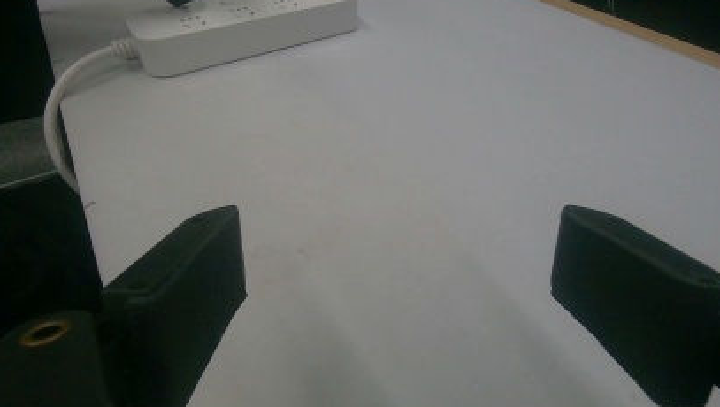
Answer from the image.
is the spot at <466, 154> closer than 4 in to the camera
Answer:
Nope
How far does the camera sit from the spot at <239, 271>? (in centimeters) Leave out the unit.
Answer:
9.4
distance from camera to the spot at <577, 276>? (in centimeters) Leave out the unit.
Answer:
9.3
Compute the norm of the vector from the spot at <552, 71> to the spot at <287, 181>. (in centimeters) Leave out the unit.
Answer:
25.2
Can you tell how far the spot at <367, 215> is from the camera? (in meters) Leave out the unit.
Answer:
0.207
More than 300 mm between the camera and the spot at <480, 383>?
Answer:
Nope
